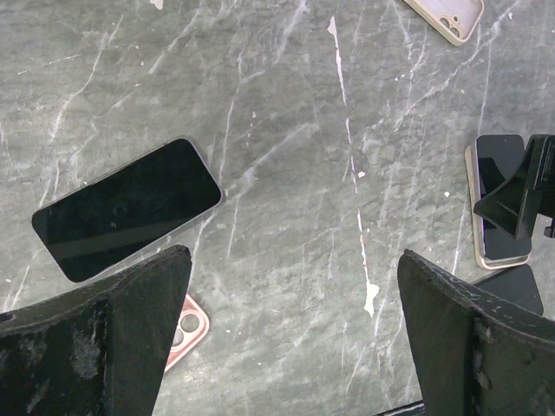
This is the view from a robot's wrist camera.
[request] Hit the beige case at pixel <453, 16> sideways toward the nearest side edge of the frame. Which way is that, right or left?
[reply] right
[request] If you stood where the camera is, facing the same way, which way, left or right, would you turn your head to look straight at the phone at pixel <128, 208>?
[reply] left
